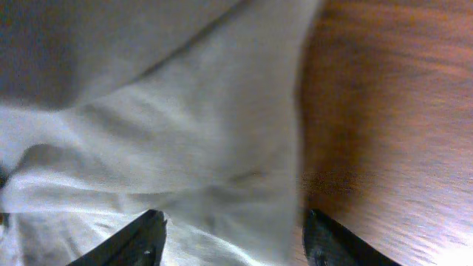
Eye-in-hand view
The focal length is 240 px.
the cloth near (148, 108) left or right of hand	left
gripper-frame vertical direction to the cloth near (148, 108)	up
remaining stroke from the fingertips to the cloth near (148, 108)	41 millimetres
